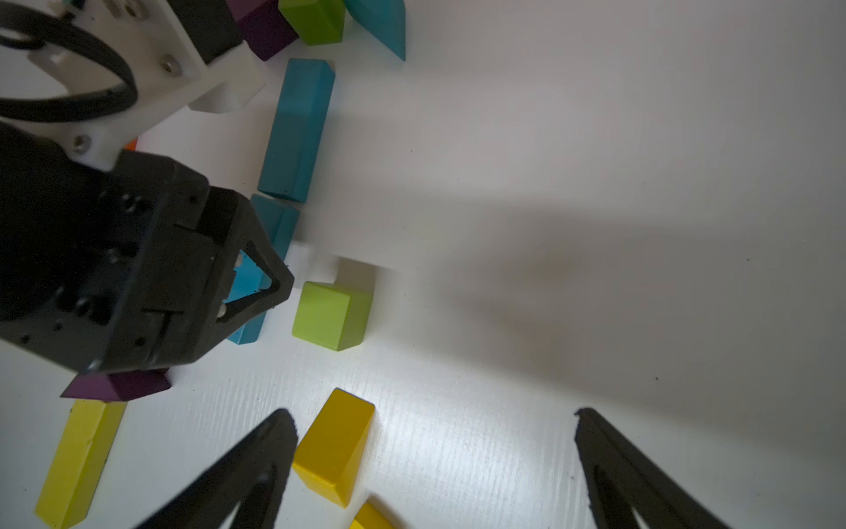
So is the green cube at [333, 311] left of the fingers, or right of them?
left
Find the depth of the green cube at [333, 311]. A rough figure will do.
6 inches
